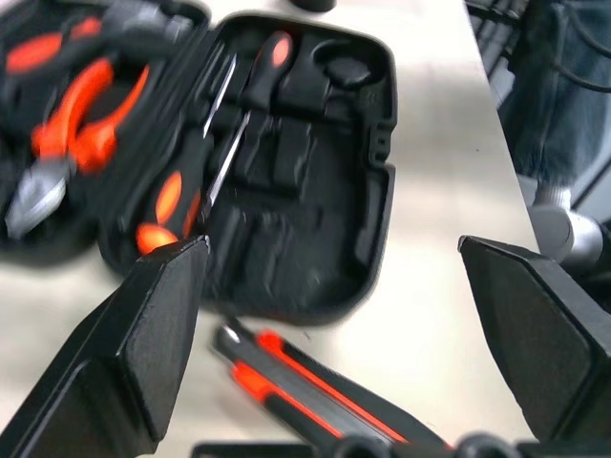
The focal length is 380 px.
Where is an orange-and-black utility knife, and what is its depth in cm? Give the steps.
Pixel: (319, 403)
Edges: (301, 435), (338, 374)
Size in pixels = √((338 - 301)² + (435 - 374)²) = 71 px
Physical size ≈ 2.9 cm
Depth = focal length · physical size / size in pixels = 380 · 2.9 / 71 = 15.5 cm
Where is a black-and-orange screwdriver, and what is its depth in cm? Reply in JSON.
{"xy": [170, 215], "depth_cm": 19.0}
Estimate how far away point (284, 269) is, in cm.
19.3
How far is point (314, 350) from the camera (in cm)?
18.1
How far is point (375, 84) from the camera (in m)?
0.265
